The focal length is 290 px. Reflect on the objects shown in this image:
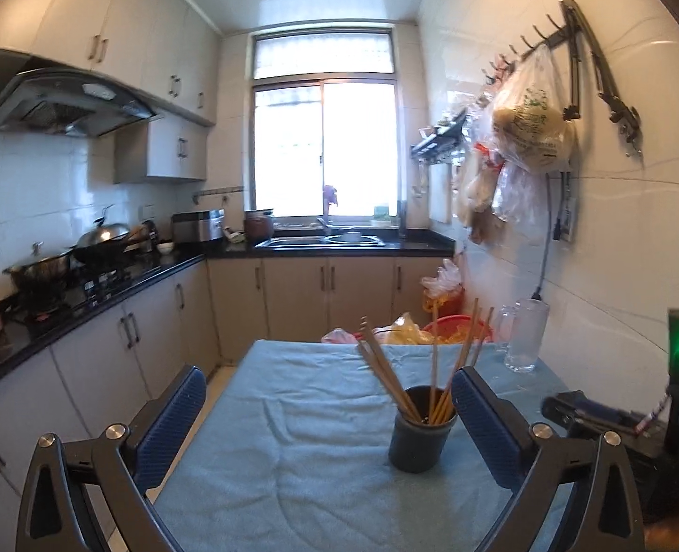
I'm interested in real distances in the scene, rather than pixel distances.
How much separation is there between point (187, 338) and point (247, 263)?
0.542 meters

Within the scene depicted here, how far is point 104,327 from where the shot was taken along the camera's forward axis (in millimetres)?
751

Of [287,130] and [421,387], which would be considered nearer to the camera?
[421,387]

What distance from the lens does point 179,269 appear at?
1288 millimetres

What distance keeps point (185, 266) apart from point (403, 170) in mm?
1553

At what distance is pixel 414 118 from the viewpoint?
73.05 inches

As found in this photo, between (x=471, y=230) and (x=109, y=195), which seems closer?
(x=471, y=230)

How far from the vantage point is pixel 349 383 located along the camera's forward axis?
0.531m

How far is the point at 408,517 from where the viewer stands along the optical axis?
0.247 meters

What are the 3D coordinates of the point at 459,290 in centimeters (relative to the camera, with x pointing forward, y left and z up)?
(135.4, -59.9, -7.1)

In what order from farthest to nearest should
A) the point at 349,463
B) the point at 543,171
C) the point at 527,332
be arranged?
the point at 543,171 > the point at 527,332 > the point at 349,463

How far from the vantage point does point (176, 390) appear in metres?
0.083

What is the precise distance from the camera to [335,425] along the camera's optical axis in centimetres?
41.7

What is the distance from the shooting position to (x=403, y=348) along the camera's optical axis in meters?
0.659

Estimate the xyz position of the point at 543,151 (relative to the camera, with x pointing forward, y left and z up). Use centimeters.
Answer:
(52.0, -49.0, 30.1)

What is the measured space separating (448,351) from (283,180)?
6.108 feet

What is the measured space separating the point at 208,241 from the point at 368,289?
0.984 meters
